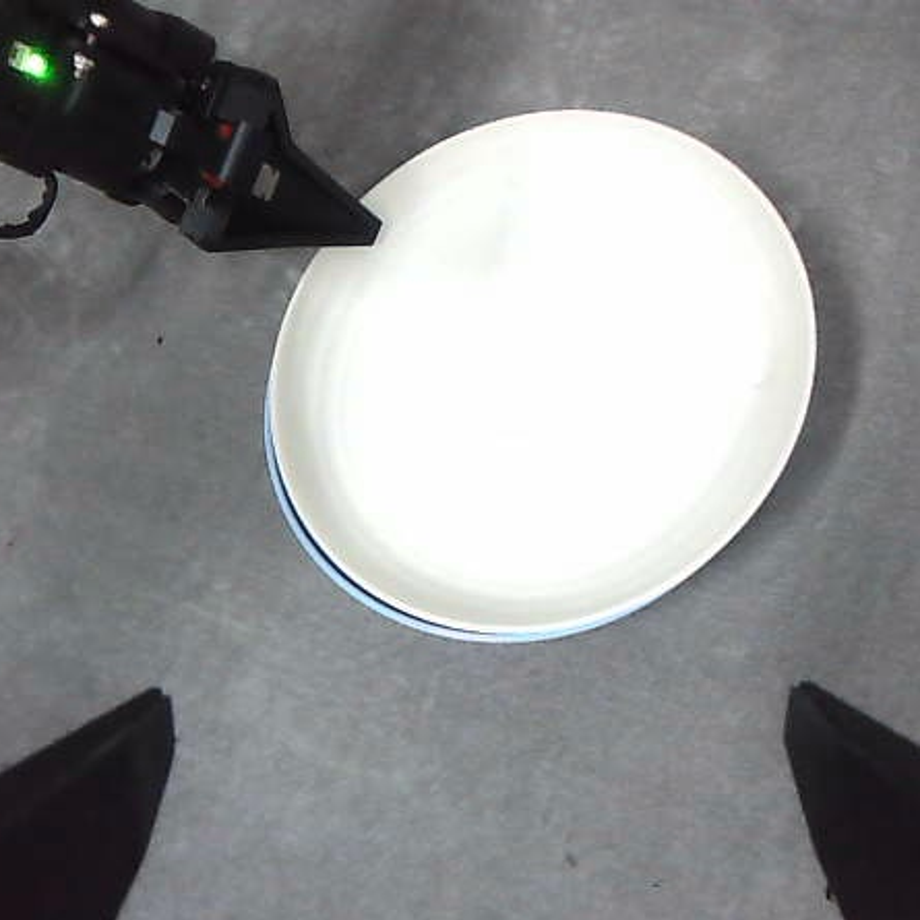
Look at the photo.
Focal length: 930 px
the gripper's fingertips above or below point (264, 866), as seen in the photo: above
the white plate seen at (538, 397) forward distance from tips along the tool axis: 25 cm
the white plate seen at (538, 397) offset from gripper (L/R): 2 cm to the right
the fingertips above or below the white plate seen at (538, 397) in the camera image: below
